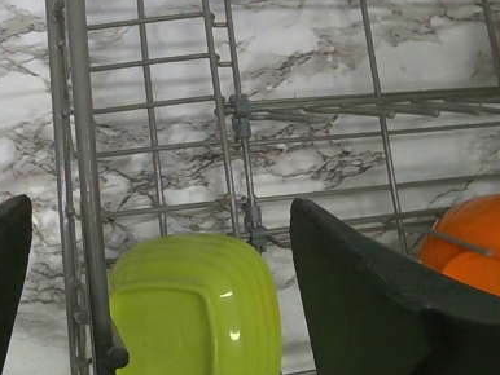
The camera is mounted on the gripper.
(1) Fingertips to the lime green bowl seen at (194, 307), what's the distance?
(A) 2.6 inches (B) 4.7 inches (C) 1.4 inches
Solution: (B) 4.7 inches
